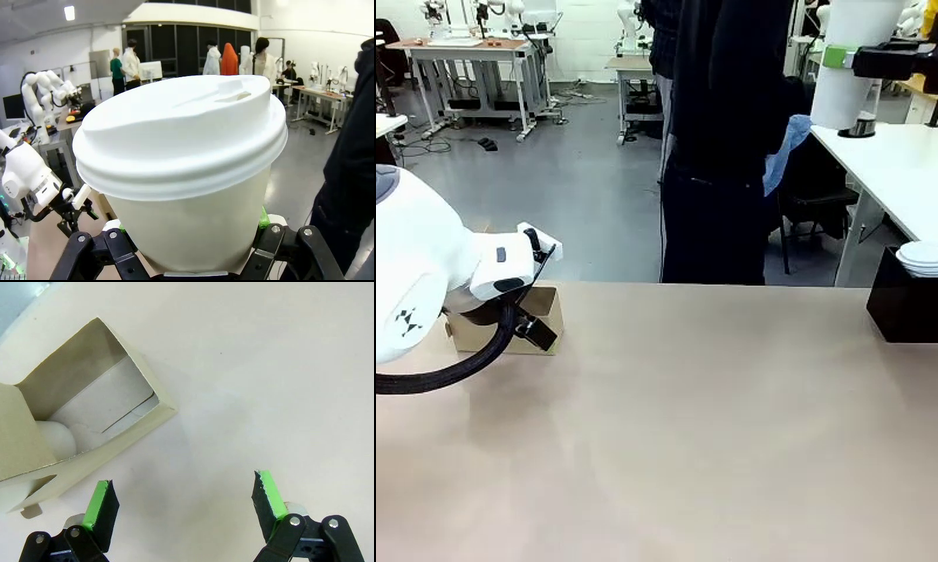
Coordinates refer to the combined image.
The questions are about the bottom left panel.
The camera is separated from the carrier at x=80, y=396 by 10 in.
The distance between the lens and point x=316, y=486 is 9 in.
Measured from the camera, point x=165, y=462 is 10 in away.
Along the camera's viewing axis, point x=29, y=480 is 5 in out.
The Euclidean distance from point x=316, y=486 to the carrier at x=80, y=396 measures 11 in.
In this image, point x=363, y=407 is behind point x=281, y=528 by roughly 5 in.
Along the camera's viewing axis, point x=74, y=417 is 10 in out.
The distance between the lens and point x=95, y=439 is 10 in.
